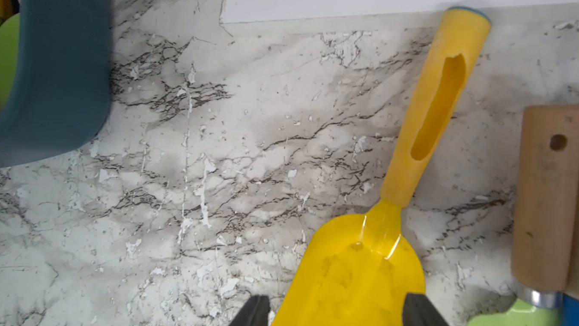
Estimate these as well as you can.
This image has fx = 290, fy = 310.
Q: If the pale wooden handle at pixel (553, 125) were slid straight up to the top edge of the photo, would it still be in the right half?
A: Yes
Q: Would turning the camera right swing it toward or away from the pale wooden handle?
A: Toward
